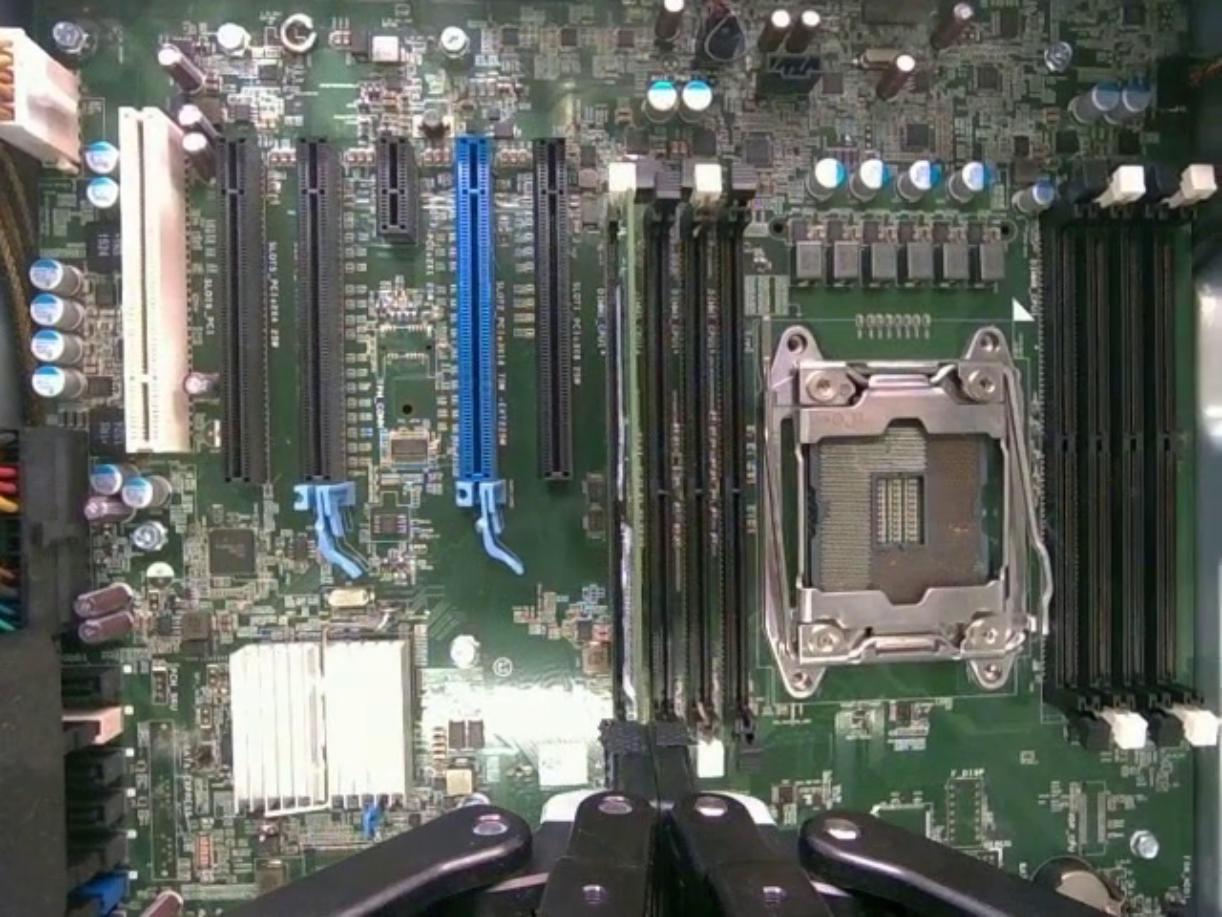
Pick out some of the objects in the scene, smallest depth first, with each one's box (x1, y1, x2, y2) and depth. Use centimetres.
white expansion slot: [118, 107, 191, 453]; 18.6 cm
cylindrical capacitor: [31, 365, 88, 401]; 19.0 cm
cylindrical capacitor: [29, 292, 86, 331]; 19.0 cm
cylindrical capacitor: [31, 329, 84, 367]; 19.1 cm
cylindrical capacitor: [29, 258, 84, 296]; 19.1 cm
cylindrical capacitor: [157, 44, 206, 94]; 19.2 cm
black memory slot: [218, 136, 269, 483]; 19.3 cm
cylindrical capacitor: [73, 581, 134, 619]; 19.4 cm
cylindrical capacitor: [120, 474, 172, 510]; 19.4 cm
cylindrical capacitor: [76, 611, 136, 646]; 19.4 cm
blue expansion slot: [454, 136, 523, 575]; 19.5 cm
black expansion slot: [296, 138, 346, 481]; 19.6 cm
cylindrical capacitor: [643, 80, 680, 124]; 20.0 cm
cylindrical capacitor: [876, 53, 916, 99]; 20.1 cm
black expansion slot: [533, 138, 573, 481]; 20.2 cm
cylindrical capacitor: [756, 10, 792, 53]; 20.3 cm
cylindrical capacitor: [850, 159, 888, 203]; 20.5 cm
cylindrical capacitor: [947, 160, 987, 204]; 20.7 cm
cylindrical capacitor: [1069, 82, 1121, 124]; 21.0 cm

